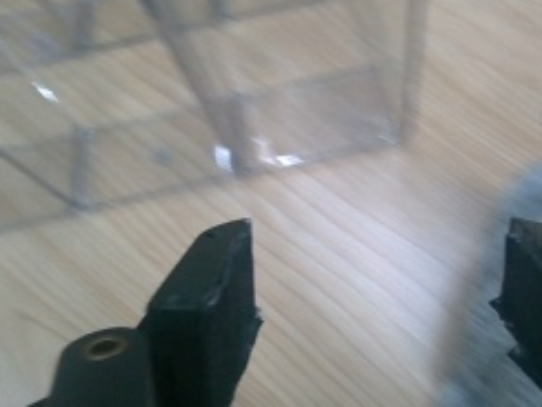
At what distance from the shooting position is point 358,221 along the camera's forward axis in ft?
0.693

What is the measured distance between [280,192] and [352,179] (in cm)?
3.3

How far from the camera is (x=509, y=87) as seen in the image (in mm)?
224

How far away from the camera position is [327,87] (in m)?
0.245

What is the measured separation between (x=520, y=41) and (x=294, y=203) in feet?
0.468

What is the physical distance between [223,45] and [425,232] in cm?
15.0

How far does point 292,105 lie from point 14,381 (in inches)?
6.83

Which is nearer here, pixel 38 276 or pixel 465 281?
pixel 465 281

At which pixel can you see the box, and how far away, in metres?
(143, 94), 0.268 metres

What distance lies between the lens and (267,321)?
0.659 ft

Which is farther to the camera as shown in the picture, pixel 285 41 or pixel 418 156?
pixel 285 41

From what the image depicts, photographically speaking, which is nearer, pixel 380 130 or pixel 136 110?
pixel 380 130

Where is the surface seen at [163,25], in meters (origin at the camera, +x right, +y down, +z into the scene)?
(-0.059, -0.100, 0.287)

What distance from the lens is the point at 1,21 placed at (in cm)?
31.4

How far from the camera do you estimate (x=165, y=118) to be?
0.845ft

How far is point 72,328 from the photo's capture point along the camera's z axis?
21.9 centimetres

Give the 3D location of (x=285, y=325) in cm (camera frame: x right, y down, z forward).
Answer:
(0.6, 5.1, 19.9)

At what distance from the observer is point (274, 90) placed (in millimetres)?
251
